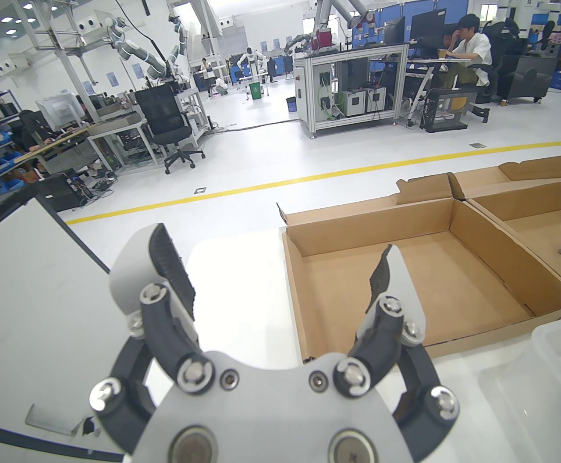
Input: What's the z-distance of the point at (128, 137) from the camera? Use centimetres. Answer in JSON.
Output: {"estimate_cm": 351.7}
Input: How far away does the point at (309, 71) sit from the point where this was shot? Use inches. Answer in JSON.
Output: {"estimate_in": 96.7}
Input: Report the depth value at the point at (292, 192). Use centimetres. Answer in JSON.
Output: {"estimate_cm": 196.5}
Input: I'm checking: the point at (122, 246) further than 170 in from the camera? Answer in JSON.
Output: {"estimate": false}
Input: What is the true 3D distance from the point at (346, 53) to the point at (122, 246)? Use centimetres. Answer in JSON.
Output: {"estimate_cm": 321.2}
